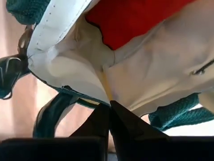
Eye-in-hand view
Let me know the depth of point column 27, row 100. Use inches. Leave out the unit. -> 10.2
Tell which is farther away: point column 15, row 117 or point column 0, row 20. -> point column 15, row 117
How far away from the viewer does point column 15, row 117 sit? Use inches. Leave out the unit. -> 10.8
